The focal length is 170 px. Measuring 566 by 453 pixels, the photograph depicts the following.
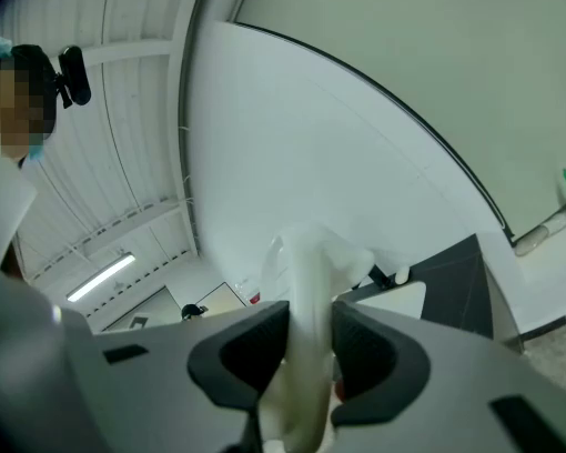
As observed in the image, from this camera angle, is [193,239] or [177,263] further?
[177,263]

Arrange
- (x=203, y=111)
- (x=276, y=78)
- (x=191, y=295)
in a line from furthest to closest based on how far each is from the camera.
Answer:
(x=191, y=295) → (x=203, y=111) → (x=276, y=78)

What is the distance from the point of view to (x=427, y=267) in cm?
42.1

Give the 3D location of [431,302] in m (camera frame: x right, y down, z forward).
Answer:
(0.371, 0.206, 0.311)

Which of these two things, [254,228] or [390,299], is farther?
[254,228]

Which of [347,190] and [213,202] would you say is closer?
[347,190]

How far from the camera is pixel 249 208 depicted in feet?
3.749

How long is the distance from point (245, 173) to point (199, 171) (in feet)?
2.828

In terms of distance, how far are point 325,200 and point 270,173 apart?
0.339m

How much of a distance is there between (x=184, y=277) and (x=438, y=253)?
4.084 metres

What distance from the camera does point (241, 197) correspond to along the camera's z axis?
1.155 meters

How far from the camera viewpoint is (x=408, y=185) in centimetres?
41.0

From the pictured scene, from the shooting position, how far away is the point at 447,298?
270 mm

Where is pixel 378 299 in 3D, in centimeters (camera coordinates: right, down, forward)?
(35.3, 28.3, 54.3)

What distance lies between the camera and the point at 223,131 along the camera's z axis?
38.59 inches

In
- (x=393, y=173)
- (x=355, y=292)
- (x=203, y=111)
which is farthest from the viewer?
(x=203, y=111)

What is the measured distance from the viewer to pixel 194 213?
7.857 feet

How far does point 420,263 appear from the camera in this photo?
0.470 m

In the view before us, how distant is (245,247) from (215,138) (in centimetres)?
91.3

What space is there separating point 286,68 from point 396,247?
809 mm

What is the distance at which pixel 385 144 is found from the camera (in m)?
0.407

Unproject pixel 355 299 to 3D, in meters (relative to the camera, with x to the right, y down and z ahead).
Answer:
(0.327, 0.344, 0.698)

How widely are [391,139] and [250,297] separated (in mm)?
1447
